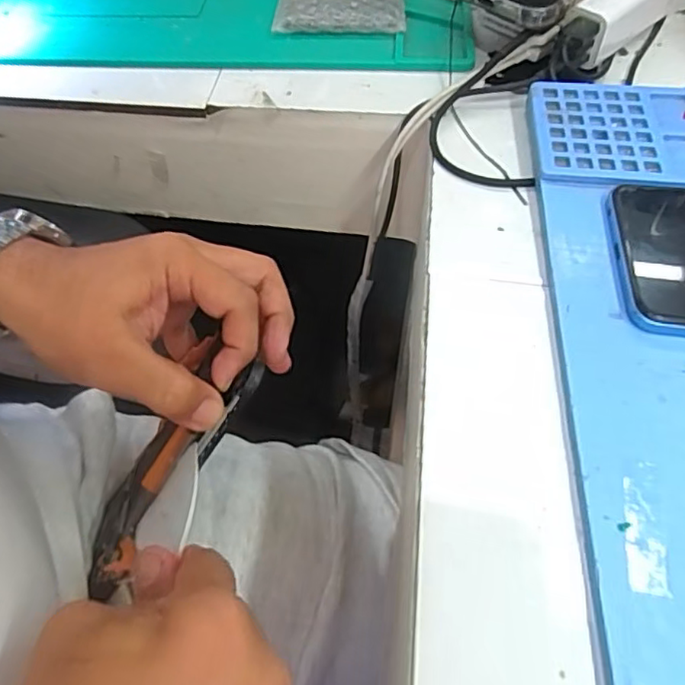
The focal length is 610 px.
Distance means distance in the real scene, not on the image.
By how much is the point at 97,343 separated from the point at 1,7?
323mm

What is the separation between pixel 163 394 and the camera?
0.926 feet

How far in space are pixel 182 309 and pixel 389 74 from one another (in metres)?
0.194

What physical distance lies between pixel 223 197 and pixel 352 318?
13.7cm

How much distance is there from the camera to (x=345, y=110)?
13.78 inches

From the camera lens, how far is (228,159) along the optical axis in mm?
392

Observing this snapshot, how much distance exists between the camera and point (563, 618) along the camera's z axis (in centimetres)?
22.9

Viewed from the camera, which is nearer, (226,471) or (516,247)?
(516,247)

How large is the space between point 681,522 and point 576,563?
1.48 inches

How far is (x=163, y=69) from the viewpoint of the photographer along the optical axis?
37.3 cm

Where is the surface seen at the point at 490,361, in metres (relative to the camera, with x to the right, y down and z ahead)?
(0.060, 0.003, 0.272)

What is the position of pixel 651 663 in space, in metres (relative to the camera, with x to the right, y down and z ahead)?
(0.089, 0.088, 0.217)

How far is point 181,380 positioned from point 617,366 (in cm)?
18.4

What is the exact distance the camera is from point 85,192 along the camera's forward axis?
43.6cm

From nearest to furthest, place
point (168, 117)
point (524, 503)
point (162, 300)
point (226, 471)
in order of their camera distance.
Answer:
point (524, 503)
point (162, 300)
point (168, 117)
point (226, 471)

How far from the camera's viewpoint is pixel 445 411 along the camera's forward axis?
0.262 metres

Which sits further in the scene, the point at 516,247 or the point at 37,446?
the point at 37,446

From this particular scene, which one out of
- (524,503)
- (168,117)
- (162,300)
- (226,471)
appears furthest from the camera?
(226,471)

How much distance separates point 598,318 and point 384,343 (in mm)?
555

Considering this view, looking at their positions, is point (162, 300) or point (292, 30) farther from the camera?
point (292, 30)

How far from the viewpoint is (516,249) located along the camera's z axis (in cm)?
30.0

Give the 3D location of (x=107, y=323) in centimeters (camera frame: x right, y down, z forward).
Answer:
(-11.1, -1.2, 28.2)

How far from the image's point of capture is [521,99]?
35.0cm
